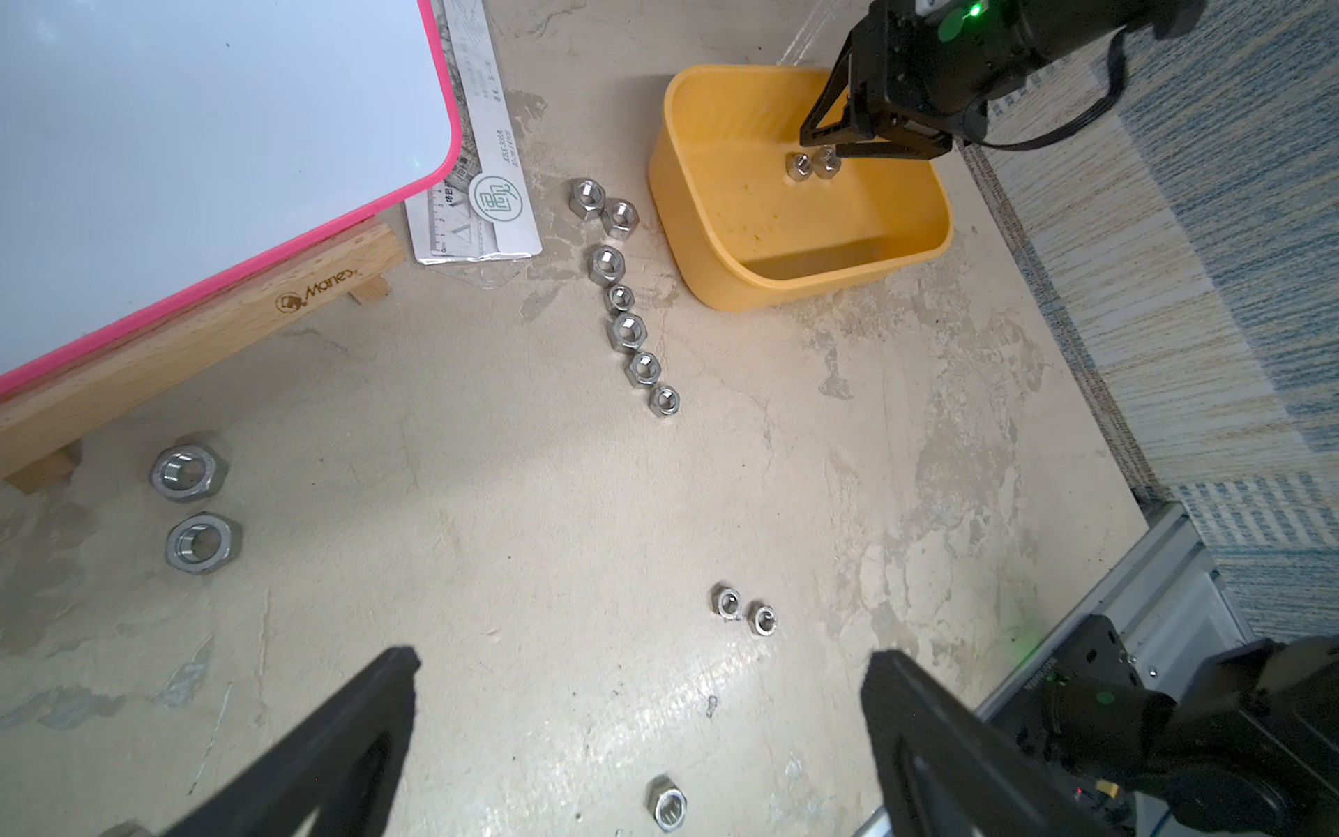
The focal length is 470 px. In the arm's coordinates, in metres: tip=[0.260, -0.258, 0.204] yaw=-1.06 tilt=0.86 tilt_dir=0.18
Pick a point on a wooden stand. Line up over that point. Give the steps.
Wooden stand: at (219, 319)
Going straight down, the gripper lands at: (535, 613)
Gap right in the image ≈ -0.144 m
Gap up in the image ≈ 0.112 m
Image right, in the arm's axes = (cos(yaw), sin(yaw)) = (cos(-1.06), sin(-1.06)) = (0.489, -0.872)
Image up, in the arm's axes = (-sin(yaw), cos(yaw)) = (0.872, 0.489)
Move = gap right × image right + gap up × image up = -0.144 × (0.489, -0.872) + 0.112 × (0.872, 0.489) = (0.027, 0.180) m
New position = tip + move = (0.260, -0.258) + (0.027, 0.180) = (0.287, -0.078) m
Length of the move = √(0.027² + 0.180²) = 0.182 m
Lined up already (within 0.02 m)? 0.182 ≥ 0.02, so no
